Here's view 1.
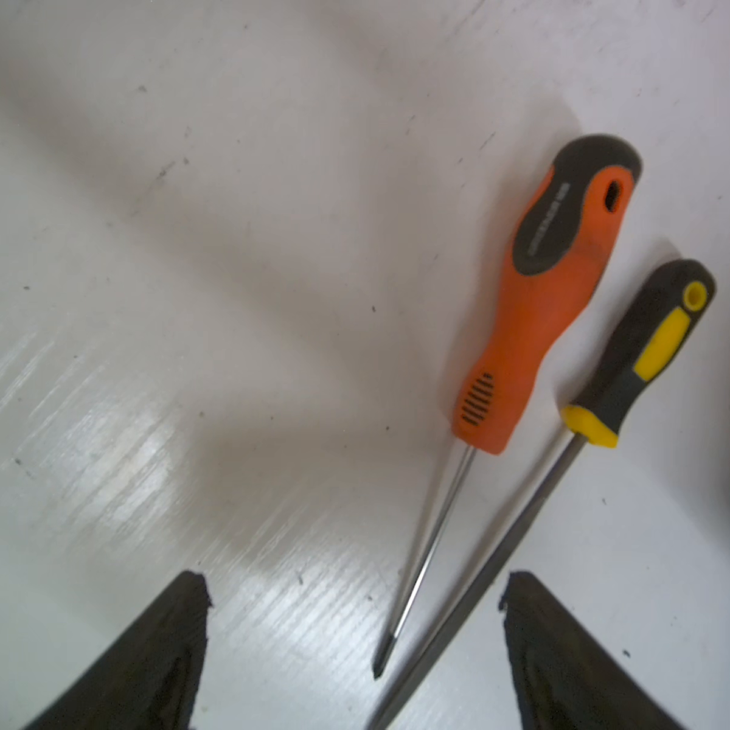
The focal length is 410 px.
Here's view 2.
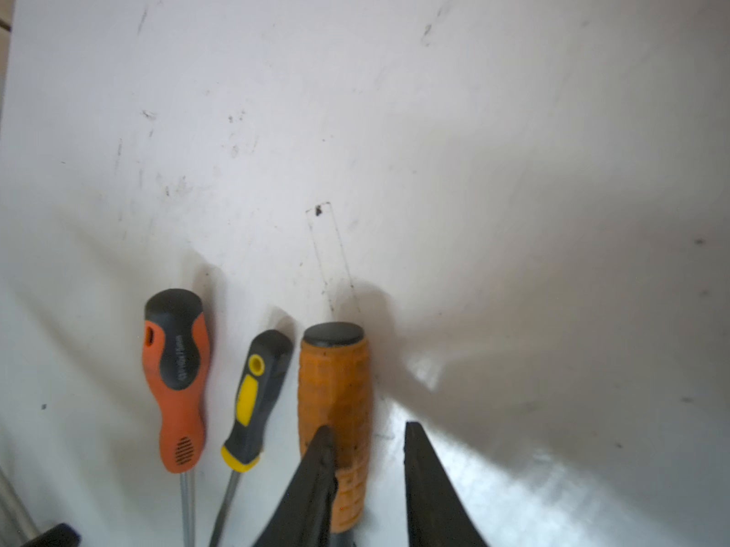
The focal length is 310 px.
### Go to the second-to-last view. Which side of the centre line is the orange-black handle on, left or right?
Right

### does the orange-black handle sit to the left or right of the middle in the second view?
Left

